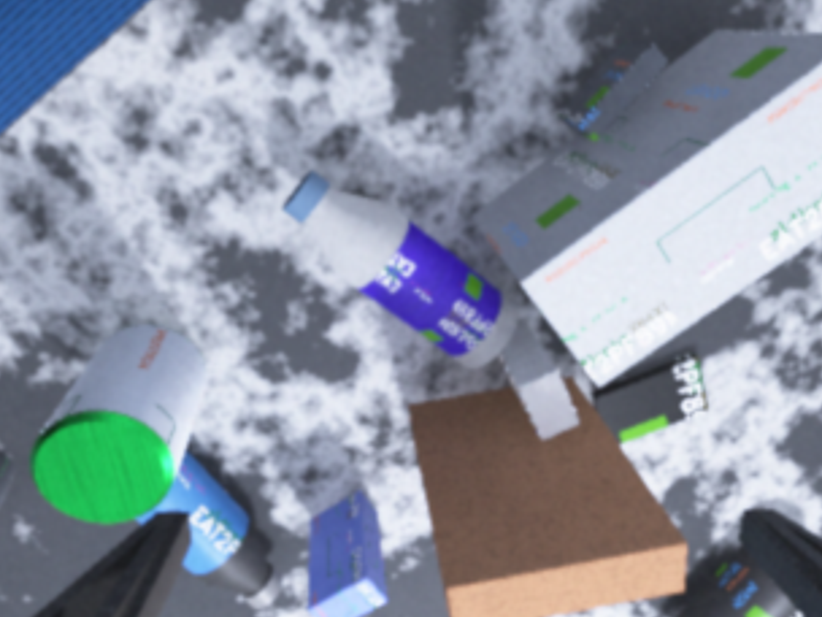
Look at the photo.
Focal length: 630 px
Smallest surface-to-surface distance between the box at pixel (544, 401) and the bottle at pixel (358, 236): 0.016 m
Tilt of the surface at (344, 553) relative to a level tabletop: 90°
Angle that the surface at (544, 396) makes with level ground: 1°
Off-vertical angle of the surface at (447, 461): 0°
